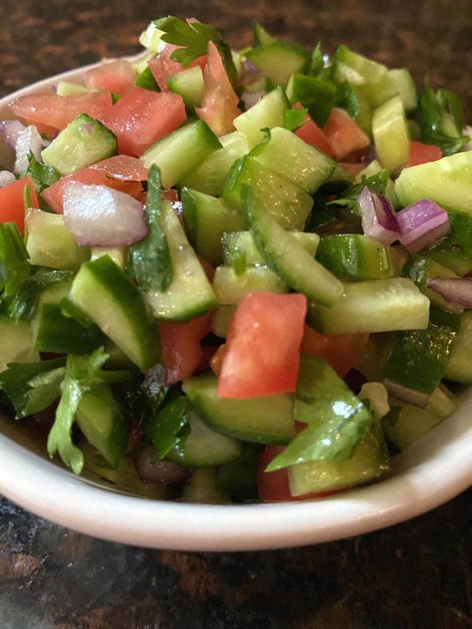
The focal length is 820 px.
Would you mind estimating how wide the chopped red onion at column 102, row 215 is, in millimeters?
11 mm
Guess the length of the diced cucumber at column 373, row 309. (Unit: millimeters)
21 mm
Estimate the physical length of the chopped red onion at column 102, row 215 from the picture. (Unit: millimeters)
16 mm
What's the minimum gripper opening that fits around the diced cucumber at column 373, row 309, in millimeters?
9 mm
Let's figure out how wide the diced tomato at column 263, row 345 is.
Options: 89 mm | 24 mm | 12 mm | 46 mm
12 mm
